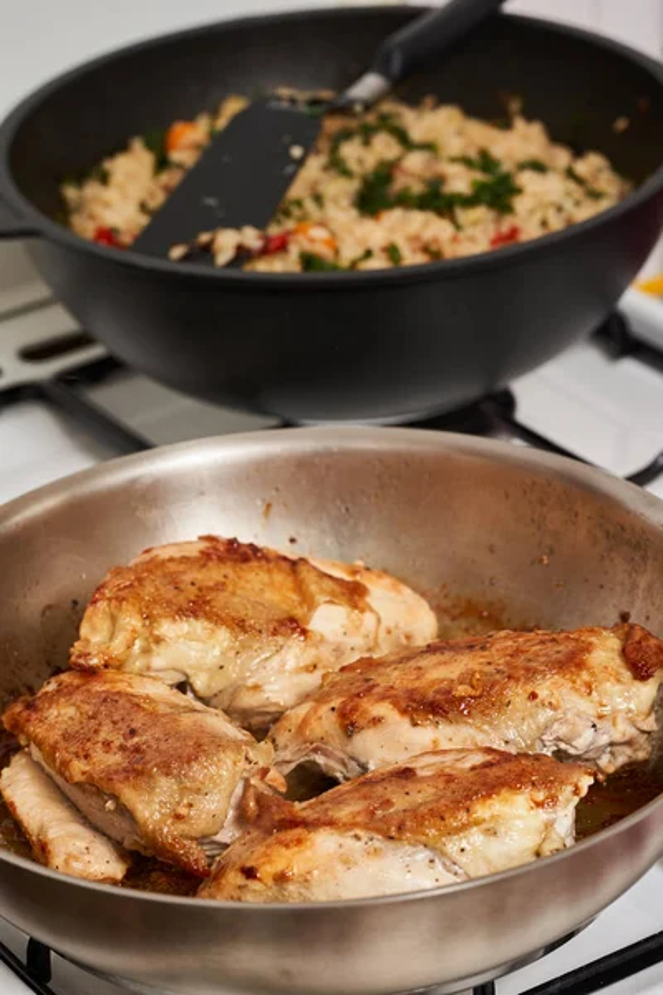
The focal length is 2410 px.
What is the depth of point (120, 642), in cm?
102.1
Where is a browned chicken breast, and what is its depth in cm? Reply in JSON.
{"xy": [405, 829], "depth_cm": 90.7}
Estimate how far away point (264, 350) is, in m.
1.184
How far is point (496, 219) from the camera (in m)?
1.338
